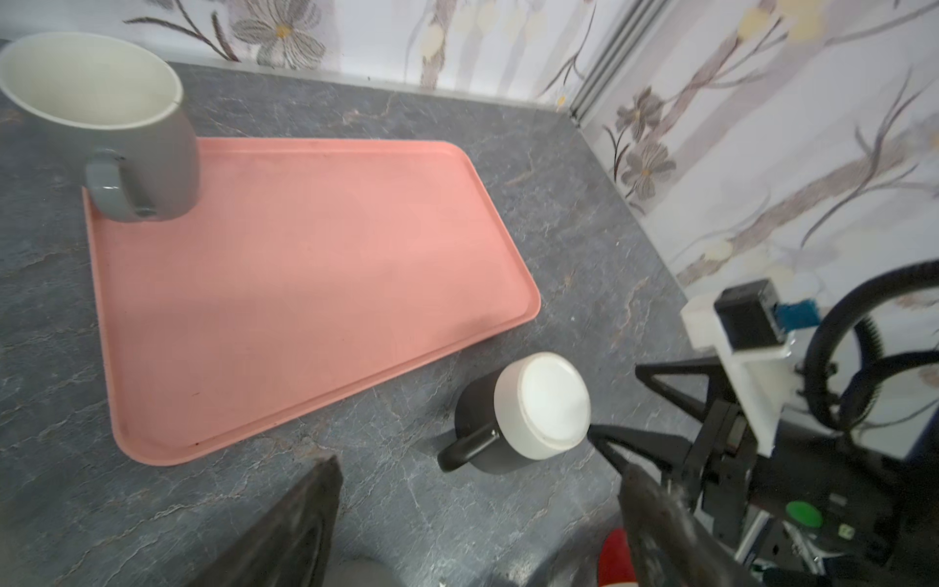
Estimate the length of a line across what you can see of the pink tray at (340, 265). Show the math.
True size: about 26.9 cm
Edges: (234, 139), (340, 399)
Apparent size = sqrt((340 - 234)^2 + (399 - 139)^2) = 281 px
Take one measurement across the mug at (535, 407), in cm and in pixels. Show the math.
True size: about 12.0 cm
Edges: (457, 438), (586, 388)
Apparent size = sqrt((586 - 457)^2 + (438 - 388)^2) = 138 px
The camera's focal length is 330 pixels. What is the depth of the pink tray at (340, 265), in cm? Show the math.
Distance = focal length * true size / apparent size = 330 * 26.9 / 281 = 31.6 cm
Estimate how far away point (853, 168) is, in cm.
45.9
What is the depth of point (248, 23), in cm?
39.4
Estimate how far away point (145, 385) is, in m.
0.227
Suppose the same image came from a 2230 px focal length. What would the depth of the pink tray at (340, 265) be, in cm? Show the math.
Distance = focal length * true size / apparent size = 2230 * 26.9 / 281 = 213.5 cm
